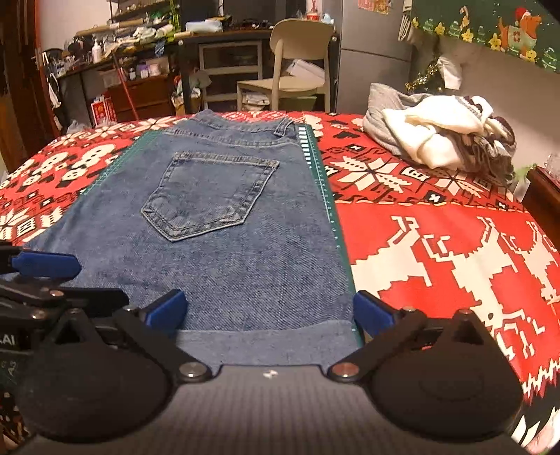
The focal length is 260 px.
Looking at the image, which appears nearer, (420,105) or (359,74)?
(420,105)

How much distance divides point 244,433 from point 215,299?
117 millimetres

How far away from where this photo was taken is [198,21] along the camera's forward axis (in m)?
1.165

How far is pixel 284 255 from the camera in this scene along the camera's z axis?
0.173 metres

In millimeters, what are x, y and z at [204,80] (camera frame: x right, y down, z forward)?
(-463, -1071, 1588)

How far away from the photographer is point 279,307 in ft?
0.478

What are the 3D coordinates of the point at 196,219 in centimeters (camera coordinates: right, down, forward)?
(-5.8, -0.9, 20.0)

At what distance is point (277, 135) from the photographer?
0.303 m

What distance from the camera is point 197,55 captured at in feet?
4.976

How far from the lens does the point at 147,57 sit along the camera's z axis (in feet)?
4.451

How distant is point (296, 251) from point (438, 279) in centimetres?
11.6

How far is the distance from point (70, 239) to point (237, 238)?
6.31 inches

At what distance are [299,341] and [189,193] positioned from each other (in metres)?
0.162

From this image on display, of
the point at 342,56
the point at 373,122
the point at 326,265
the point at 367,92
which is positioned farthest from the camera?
the point at 367,92

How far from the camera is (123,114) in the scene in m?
1.542

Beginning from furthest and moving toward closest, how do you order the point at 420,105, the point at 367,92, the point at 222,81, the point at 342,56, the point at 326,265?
the point at 222,81, the point at 367,92, the point at 342,56, the point at 420,105, the point at 326,265

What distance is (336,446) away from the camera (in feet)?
0.108

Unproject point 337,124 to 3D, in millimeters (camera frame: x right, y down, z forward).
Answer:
(122, -192, 430)

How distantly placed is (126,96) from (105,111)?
0.284m

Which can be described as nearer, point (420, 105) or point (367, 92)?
point (420, 105)

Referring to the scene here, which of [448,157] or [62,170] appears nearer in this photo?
[448,157]

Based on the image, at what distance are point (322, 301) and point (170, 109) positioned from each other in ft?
5.992

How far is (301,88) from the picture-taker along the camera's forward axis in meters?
1.053
